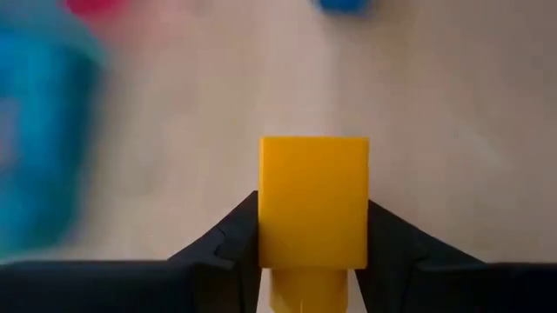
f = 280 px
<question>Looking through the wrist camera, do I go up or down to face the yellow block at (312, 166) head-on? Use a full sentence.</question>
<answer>In the camera picture, the vertical way to aim at the yellow block at (312, 166) is up.</answer>
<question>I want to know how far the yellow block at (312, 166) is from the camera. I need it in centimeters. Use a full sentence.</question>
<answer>The camera sees the yellow block at (312, 166) at a depth of 8 cm.</answer>
